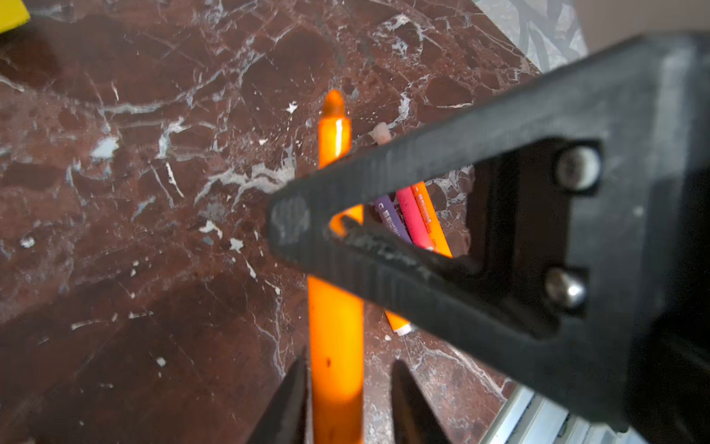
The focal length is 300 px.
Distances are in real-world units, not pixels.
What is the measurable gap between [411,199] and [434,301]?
0.221 meters

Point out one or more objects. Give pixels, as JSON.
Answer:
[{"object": "orange pen", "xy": [335, 311]}, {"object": "purple pen", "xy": [389, 219]}]

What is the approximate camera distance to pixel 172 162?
239 mm

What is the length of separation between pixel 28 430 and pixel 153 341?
65 millimetres

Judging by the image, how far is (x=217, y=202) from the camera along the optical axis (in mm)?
238

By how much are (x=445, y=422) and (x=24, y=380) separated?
267 mm

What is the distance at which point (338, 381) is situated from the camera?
0.082m

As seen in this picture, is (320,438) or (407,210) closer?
(320,438)

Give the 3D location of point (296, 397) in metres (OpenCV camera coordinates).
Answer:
(-0.015, 0.043, 0.079)

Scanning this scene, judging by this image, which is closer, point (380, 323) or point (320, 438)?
point (320, 438)

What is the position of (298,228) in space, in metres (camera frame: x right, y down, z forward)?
(-0.013, 0.001, 0.068)

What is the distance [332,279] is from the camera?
0.227ft

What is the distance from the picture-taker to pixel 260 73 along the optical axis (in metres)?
0.300

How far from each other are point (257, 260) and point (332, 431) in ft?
0.540

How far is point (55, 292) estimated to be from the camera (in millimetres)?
186

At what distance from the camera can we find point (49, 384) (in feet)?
0.561

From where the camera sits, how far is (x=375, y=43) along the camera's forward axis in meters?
0.375

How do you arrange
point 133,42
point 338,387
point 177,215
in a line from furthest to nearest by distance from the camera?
point 133,42 > point 177,215 > point 338,387
